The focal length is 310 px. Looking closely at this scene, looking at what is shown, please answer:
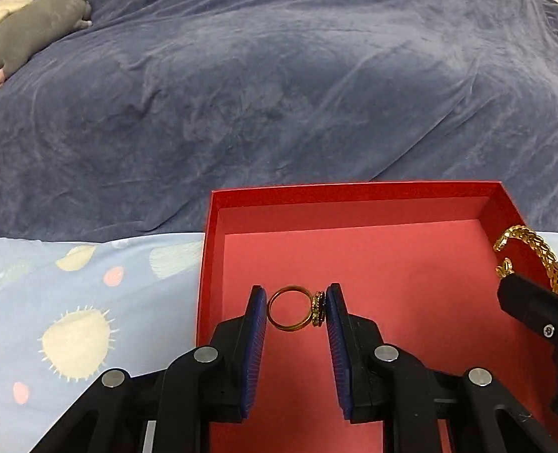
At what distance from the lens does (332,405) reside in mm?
167

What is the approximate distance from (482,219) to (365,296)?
141 mm

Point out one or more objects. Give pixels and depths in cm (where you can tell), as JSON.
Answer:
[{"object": "red box", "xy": [396, 203], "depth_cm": 23.1}, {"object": "gold ring", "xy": [293, 309]}, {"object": "light blue patterned cloth", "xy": [47, 308], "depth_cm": 19.7}, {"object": "blue-grey blanket", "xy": [286, 48], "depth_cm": 52.8}, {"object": "bangle", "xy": [535, 245]}]

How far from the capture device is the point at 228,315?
206 millimetres

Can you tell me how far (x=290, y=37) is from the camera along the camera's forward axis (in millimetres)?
541

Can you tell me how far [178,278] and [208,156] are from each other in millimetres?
456

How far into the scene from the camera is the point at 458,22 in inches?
25.98

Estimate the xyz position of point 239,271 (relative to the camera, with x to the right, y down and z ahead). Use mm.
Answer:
(-29, 33, 227)

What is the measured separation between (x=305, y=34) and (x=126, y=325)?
0.60 meters

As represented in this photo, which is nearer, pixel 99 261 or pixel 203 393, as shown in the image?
pixel 203 393

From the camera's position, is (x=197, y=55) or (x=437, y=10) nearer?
(x=197, y=55)

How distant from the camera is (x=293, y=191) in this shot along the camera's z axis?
218 millimetres

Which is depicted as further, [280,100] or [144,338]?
[280,100]

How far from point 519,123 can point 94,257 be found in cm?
84.7

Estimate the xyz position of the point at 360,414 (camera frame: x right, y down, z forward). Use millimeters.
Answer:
(19, 45, 62)

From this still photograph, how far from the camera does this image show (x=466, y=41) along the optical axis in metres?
0.60

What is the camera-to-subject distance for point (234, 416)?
0.06 metres

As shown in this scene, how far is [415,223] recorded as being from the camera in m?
0.25
